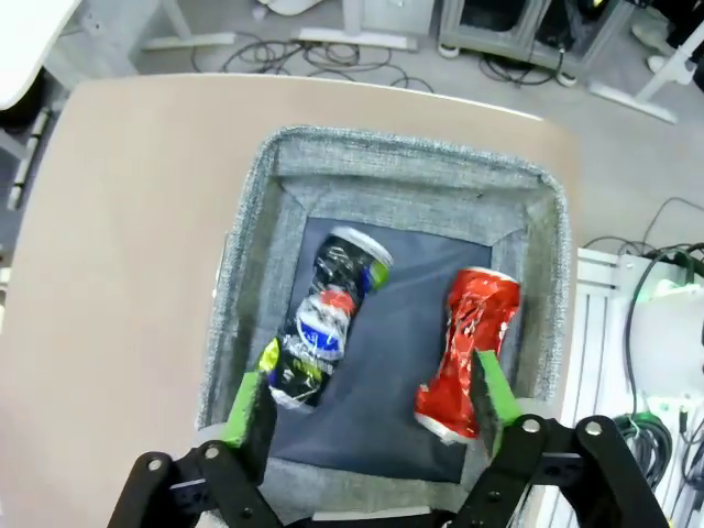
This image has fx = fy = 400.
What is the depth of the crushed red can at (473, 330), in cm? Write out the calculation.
True span: about 12.3 cm
Endpoints: (439, 436), (493, 270)
Span in pixels = sqrt((493 - 439)^2 + (436 - 270)^2) = 175 px
Depth = focal length * true span / span in pixels = 400 * 12.3 / 175 = 28.1 cm
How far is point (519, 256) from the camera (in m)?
0.315
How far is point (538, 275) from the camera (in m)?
0.280
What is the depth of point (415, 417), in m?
0.299
